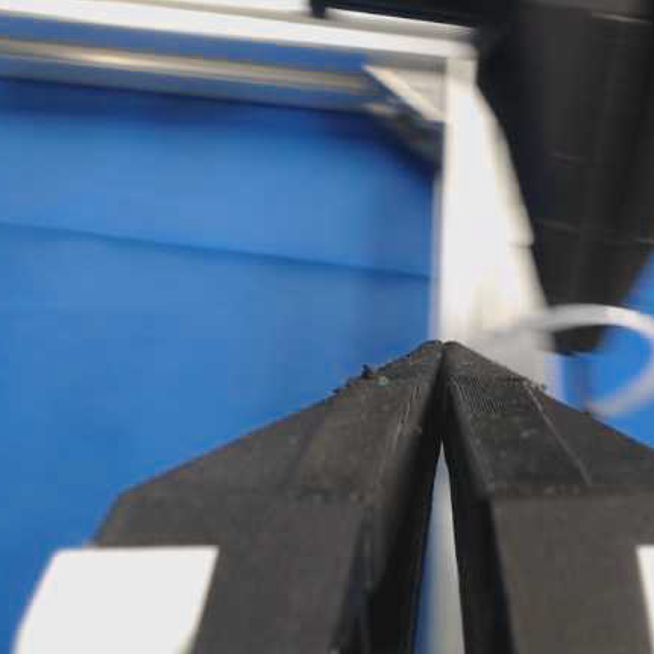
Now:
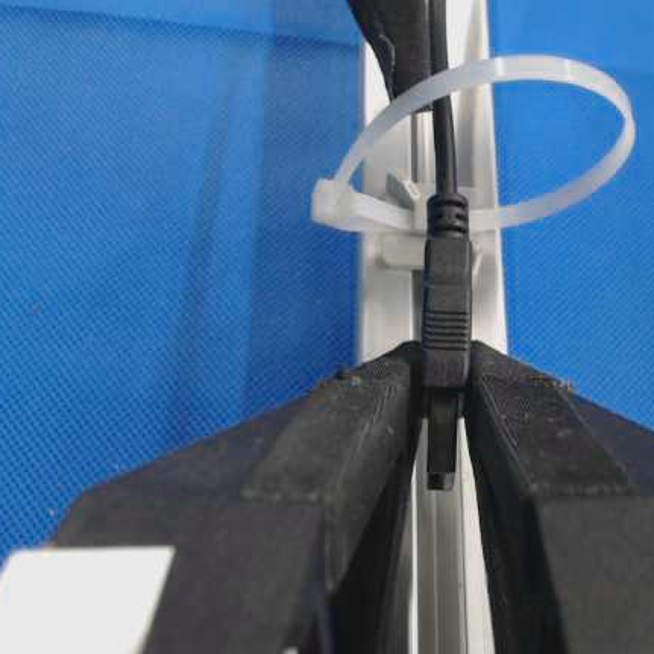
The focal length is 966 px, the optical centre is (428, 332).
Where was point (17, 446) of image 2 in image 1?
hidden
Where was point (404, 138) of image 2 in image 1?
hidden
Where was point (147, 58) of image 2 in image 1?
[267, 286]
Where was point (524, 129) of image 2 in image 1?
hidden
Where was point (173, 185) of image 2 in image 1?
[288, 392]
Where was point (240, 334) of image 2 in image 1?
hidden
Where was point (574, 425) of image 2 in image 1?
on the gripper
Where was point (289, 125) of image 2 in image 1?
[382, 343]
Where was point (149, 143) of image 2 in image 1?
[268, 356]
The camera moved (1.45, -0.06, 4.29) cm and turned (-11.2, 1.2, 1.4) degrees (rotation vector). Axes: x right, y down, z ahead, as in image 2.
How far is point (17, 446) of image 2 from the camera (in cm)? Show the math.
In image 1: hidden, so can't triangulate
Depth ~ 19.4 cm
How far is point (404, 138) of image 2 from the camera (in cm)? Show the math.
In image 1: hidden, so can't triangulate
Depth ~ 21.5 cm
